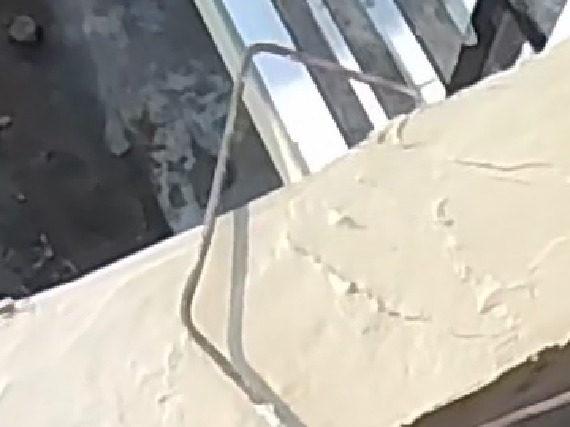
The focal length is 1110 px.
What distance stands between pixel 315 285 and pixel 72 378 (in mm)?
106

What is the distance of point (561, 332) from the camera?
1.504ft

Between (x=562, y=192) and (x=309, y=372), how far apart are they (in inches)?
5.22

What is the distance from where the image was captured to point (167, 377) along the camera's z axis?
442mm

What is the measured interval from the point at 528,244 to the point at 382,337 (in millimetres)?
73

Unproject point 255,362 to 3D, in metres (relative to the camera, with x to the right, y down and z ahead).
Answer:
(-0.012, 0.060, 0.445)

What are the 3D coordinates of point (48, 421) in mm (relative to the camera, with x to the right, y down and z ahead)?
(-94, 83, 436)

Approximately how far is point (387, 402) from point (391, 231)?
0.071 m

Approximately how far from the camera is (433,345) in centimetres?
45.3

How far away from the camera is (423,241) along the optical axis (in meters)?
0.467

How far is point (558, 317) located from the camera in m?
0.460

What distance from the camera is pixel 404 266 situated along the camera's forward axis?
0.462 metres

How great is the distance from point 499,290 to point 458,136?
0.228 feet

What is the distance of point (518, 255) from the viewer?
466 mm

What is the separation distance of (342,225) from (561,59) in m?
0.125

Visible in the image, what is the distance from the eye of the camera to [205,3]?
1976 mm

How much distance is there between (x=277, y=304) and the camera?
45.5 centimetres

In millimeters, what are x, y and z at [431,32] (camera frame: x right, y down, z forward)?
(145, -180, 1113)
